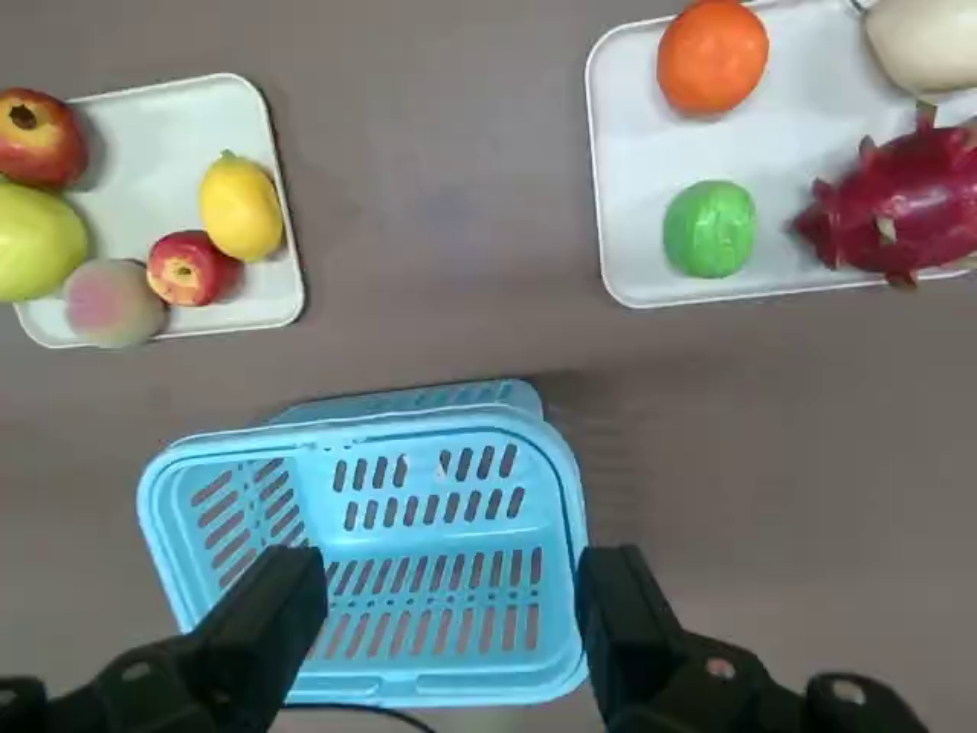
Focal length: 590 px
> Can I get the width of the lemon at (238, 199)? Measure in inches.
2.4 in
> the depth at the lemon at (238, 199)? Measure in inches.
18.6 in
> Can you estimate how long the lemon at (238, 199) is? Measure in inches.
3.5 in
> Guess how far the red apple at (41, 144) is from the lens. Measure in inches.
18.6 in
